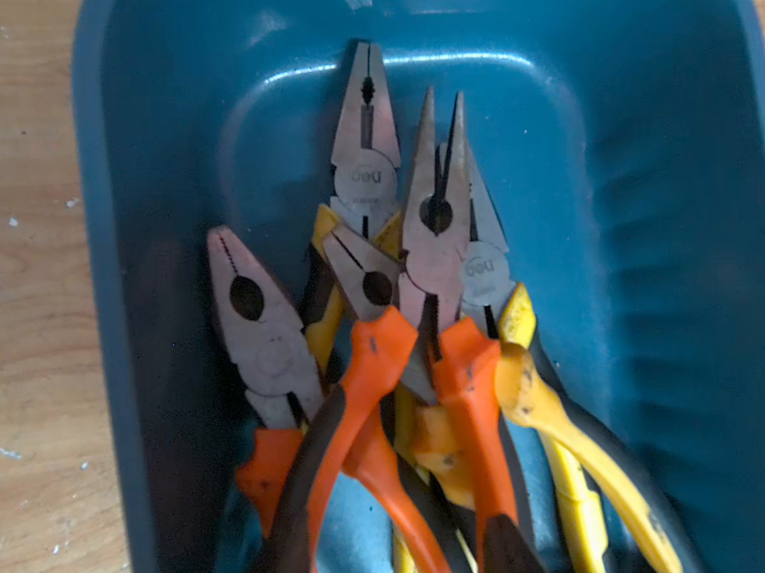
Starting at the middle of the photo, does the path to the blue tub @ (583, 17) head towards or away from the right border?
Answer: towards
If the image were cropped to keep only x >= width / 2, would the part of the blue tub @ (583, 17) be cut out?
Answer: no
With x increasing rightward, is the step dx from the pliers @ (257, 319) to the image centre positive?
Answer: yes
